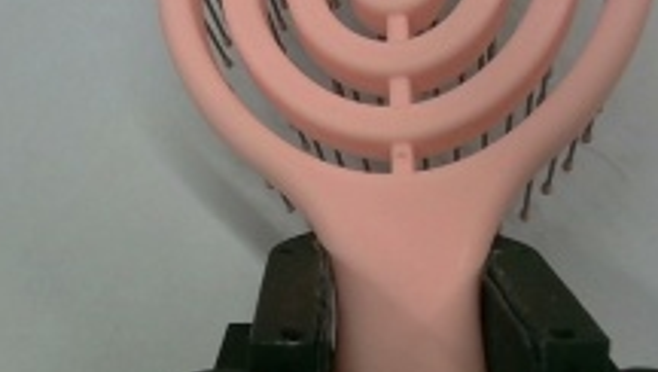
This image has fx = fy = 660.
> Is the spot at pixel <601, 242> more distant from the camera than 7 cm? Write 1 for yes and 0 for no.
1
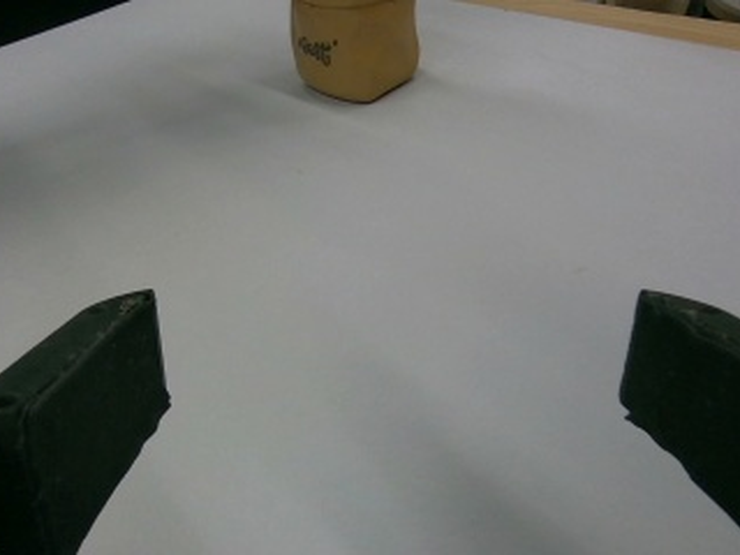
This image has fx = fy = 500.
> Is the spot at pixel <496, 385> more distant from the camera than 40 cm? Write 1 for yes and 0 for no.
0
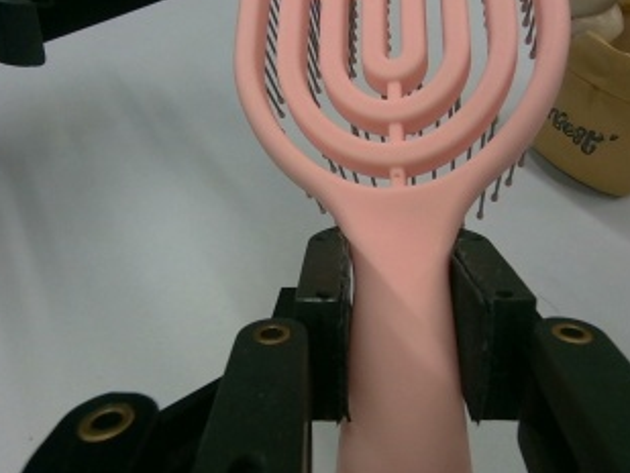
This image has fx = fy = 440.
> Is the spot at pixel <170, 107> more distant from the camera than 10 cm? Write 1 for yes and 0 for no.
1
